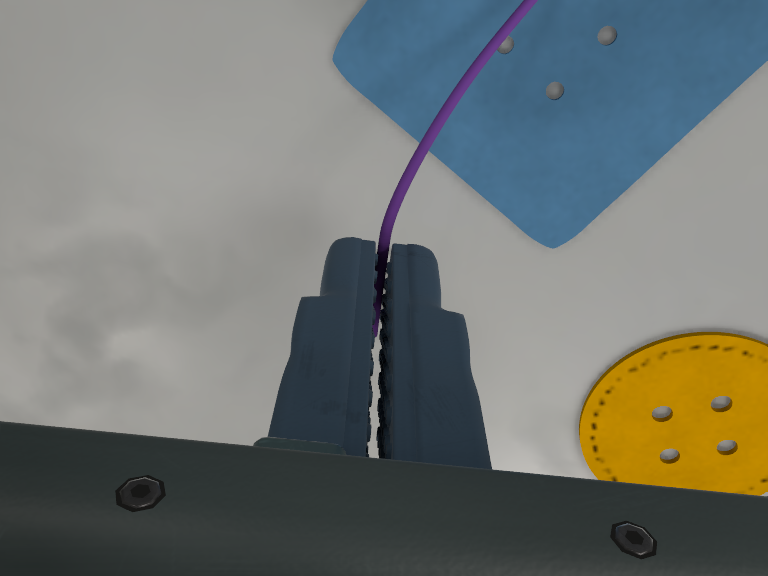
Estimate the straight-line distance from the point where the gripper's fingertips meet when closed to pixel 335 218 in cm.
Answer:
5.5

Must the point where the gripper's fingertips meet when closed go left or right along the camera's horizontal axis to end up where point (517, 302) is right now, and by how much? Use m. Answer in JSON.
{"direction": "right", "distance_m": 0.044}

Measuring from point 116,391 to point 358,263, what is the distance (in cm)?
15.2

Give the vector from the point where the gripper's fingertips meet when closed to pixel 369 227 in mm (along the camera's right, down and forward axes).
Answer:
(-3, -16, 50)

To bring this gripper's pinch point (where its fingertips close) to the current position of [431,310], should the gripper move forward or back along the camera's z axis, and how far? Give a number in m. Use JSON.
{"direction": "back", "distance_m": 0.032}

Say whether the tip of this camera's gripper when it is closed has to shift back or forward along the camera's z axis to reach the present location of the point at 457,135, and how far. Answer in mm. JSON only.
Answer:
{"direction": "forward", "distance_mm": 32}

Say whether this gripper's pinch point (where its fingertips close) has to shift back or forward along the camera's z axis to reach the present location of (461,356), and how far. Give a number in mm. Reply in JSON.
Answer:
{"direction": "back", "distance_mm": 44}

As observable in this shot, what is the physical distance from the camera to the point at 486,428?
245 mm

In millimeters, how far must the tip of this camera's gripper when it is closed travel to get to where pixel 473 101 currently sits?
62

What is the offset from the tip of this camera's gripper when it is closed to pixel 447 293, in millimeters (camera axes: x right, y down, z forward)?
(22, 4, 58)

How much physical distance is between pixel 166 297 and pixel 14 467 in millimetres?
170

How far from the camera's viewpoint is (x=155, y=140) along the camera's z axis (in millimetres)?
209

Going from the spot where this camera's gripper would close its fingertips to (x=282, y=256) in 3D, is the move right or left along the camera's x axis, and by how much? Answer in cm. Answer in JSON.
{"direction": "left", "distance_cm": 3.2}

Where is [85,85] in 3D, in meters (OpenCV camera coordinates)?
(-0.088, -0.060, 0.204)

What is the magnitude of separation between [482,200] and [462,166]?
0.041 feet

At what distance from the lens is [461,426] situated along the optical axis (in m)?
0.10

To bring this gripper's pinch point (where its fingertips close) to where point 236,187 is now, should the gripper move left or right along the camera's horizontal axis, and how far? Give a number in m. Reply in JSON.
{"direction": "left", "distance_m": 0.044}

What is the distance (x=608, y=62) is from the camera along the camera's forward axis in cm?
18.2

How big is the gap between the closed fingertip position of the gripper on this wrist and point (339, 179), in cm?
5.5

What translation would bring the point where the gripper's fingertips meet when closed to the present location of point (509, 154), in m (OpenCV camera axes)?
(0.037, -0.036, 0.033)
